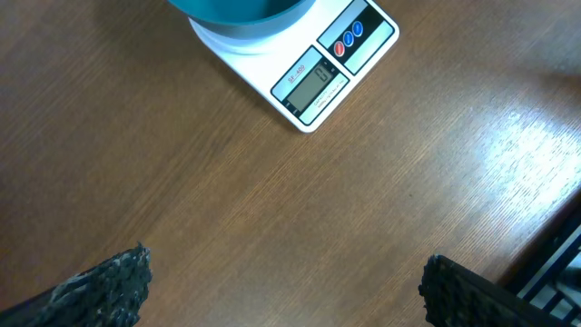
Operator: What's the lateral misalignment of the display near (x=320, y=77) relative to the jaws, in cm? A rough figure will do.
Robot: 3 to the right
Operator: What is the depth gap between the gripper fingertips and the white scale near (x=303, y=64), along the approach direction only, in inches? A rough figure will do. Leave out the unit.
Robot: 10
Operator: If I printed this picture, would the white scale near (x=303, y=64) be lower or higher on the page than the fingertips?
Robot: higher
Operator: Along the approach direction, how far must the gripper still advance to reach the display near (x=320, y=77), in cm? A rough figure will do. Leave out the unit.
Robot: 25
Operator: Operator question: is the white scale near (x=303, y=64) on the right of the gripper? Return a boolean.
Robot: true
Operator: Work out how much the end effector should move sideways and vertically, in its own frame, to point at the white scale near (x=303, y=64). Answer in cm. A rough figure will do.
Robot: 1 to the right, 3 up
